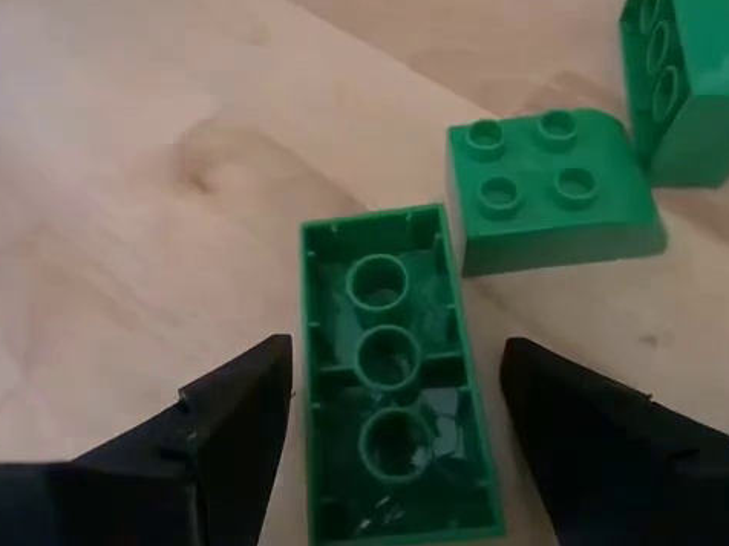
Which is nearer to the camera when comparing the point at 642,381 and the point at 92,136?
the point at 642,381

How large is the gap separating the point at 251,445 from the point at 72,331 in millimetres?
86

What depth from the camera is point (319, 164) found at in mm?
143

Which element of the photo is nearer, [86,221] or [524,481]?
[524,481]

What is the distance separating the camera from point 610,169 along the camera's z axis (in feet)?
0.36

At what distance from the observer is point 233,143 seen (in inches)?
5.97

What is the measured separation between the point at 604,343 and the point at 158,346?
106 millimetres

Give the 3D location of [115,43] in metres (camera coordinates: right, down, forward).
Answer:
(-0.093, -0.085, 0.183)

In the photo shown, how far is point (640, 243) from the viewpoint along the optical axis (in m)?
0.11

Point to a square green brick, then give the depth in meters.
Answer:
(552,191), 0.105 meters

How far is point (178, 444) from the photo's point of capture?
0.200 feet

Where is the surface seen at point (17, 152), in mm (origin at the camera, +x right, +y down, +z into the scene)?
(-116, -40, 163)

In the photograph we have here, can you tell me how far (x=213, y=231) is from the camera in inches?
5.41

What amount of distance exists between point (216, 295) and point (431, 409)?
2.55 inches

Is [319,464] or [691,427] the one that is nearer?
[691,427]

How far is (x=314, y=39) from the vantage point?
0.17 meters

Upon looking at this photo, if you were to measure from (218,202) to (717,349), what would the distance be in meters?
0.13

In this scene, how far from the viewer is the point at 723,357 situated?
10.4 centimetres
